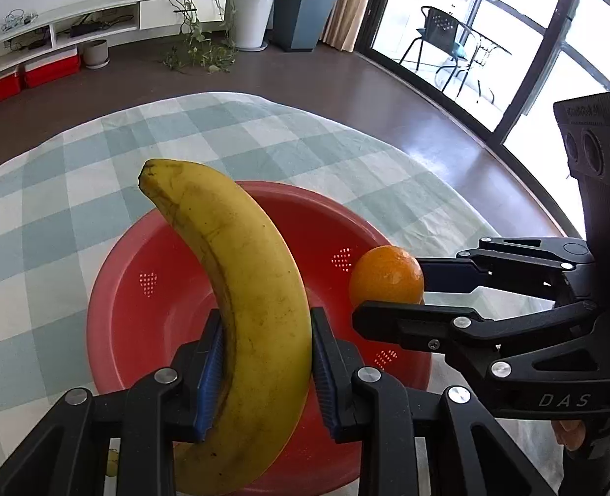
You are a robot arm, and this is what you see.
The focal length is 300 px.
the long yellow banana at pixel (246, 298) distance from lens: 3.8 inches
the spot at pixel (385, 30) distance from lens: 83.5 inches
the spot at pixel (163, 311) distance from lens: 7.9 inches
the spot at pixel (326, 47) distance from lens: 84.0 inches
